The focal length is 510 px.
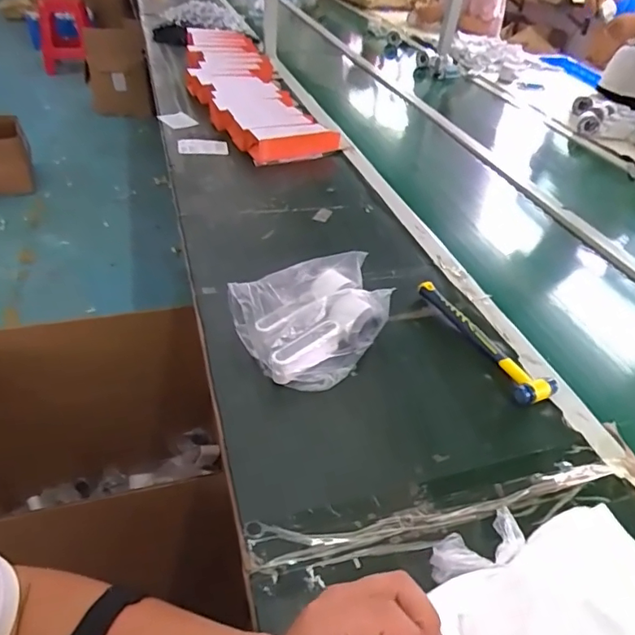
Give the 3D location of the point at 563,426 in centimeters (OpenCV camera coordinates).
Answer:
(29.4, 13.0, 61.6)

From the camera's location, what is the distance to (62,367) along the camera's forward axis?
94.7 centimetres

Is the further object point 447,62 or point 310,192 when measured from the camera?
point 447,62

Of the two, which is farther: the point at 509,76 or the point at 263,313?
the point at 509,76

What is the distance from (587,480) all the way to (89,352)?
32.36 inches

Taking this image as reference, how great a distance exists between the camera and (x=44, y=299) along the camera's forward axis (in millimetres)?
2046

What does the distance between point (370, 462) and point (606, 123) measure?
54.21 inches

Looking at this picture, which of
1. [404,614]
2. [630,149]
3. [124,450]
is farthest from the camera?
[630,149]

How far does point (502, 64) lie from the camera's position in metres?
1.844

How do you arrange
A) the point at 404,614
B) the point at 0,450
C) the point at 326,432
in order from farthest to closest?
the point at 0,450 > the point at 326,432 > the point at 404,614

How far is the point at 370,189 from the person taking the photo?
104.8 cm

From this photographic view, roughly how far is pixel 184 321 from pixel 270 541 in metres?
0.565

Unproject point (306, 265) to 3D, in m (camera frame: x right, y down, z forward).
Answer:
(-0.015, -0.072, 0.707)

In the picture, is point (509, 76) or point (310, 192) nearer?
point (310, 192)

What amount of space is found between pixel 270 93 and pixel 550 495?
120.7cm

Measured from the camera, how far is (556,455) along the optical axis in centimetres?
58.1

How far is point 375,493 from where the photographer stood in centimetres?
53.2

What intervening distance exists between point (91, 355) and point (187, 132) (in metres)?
0.607

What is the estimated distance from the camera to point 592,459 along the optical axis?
1.898 feet

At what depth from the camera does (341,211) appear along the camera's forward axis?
100.1 cm

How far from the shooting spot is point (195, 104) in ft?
4.481

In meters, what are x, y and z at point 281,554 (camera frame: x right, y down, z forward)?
(-0.033, 0.216, 0.469)

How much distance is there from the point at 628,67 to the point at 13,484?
205.9 centimetres
